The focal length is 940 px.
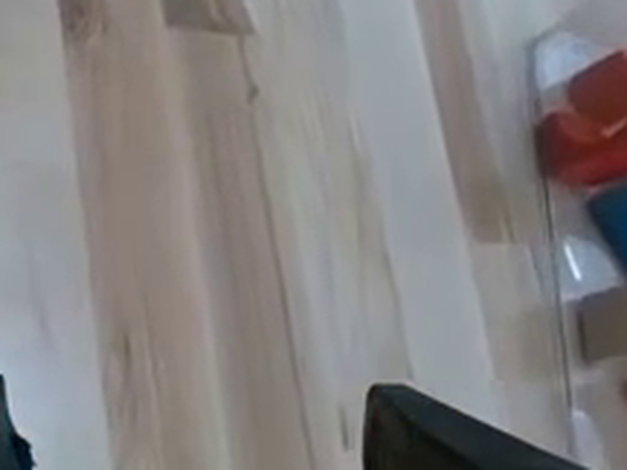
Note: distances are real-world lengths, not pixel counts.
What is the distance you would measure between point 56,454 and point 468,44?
0.909ft

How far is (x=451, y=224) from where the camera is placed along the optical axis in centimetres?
41.7

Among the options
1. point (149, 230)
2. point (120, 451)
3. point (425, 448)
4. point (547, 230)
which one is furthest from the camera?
point (547, 230)

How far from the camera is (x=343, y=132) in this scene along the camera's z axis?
39.5 cm

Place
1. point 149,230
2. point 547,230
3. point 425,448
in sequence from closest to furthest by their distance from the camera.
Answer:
point 425,448 → point 149,230 → point 547,230

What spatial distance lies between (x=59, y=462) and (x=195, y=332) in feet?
0.224

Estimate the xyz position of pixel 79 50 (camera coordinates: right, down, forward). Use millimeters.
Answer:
(-83, -65, 329)

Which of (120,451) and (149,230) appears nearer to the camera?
(120,451)

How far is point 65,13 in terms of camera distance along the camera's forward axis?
330 millimetres

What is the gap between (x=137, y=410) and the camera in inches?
11.88

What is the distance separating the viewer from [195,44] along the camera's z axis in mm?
362

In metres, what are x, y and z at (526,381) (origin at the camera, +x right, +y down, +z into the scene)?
(0.084, 0.060, 0.415)

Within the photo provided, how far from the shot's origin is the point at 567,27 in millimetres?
494

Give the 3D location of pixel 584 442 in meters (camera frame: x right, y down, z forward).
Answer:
(0.109, 0.087, 0.425)

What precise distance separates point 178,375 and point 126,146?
8.2 cm

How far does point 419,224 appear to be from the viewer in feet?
1.329

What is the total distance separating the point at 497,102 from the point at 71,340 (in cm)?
24.6

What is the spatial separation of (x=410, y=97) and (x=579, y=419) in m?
0.153

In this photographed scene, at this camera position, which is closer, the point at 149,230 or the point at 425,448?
the point at 425,448

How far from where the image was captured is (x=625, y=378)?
44.1 centimetres

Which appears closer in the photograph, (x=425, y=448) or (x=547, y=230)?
(x=425, y=448)

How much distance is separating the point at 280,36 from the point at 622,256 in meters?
0.194

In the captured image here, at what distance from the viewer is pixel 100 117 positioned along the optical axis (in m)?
0.325
